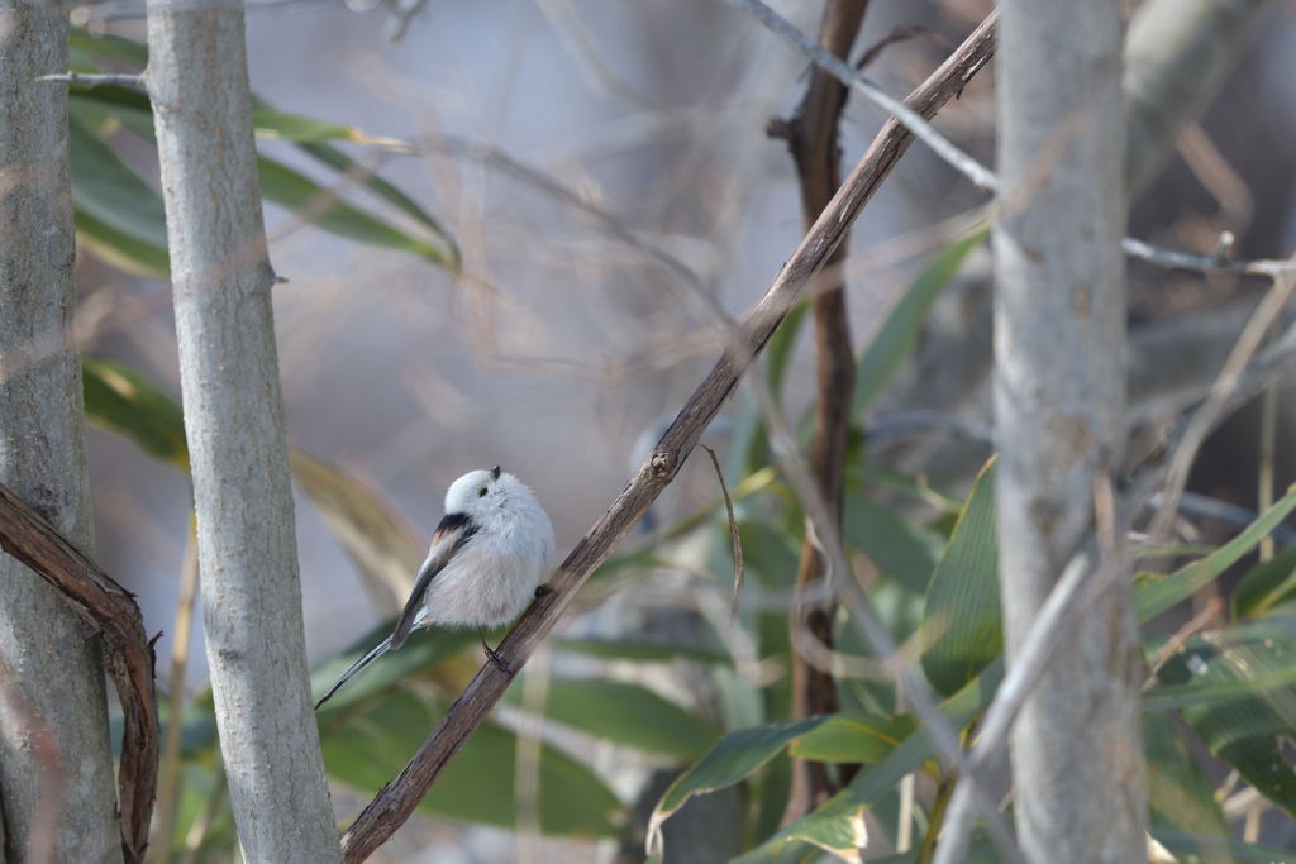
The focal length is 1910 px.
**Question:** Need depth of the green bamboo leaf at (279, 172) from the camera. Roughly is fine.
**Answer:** It's 33 inches away.

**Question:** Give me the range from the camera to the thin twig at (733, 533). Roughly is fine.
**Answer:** It's roughly 22 inches from the lens.

